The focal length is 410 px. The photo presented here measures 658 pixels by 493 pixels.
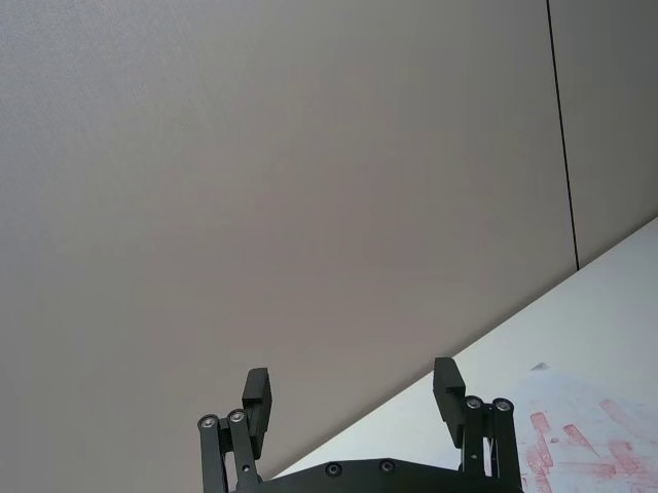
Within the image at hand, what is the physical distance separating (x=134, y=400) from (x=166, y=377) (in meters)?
0.028

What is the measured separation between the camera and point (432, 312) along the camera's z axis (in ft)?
1.469

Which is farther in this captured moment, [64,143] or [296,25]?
[296,25]

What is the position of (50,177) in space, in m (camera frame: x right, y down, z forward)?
(-0.186, -0.042, 0.267)

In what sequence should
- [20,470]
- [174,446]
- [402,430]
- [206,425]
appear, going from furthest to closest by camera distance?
[402,430]
[174,446]
[20,470]
[206,425]

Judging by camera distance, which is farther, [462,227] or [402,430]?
[462,227]

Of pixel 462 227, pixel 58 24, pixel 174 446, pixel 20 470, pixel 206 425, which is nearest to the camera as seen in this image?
pixel 206 425

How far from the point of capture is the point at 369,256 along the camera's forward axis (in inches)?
15.66

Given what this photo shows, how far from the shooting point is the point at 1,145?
252 mm

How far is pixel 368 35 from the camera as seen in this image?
0.363 metres

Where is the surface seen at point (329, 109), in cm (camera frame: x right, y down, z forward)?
(-0.1, -11.5, 35.5)

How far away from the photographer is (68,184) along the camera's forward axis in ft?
0.892

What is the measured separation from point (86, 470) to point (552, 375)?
1.353 ft

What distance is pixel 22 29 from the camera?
0.249 m

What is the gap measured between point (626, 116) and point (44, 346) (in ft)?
2.402

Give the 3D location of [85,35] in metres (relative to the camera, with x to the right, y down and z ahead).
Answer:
(-0.162, -0.135, 0.265)

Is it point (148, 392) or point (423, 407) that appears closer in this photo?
point (148, 392)

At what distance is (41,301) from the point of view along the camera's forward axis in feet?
0.900

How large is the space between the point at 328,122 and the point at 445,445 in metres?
0.300

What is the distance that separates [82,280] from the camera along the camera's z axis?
0.284 meters

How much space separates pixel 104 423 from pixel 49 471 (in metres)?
0.045

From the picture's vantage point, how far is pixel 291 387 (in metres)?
0.376

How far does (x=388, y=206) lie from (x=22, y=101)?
0.296 metres
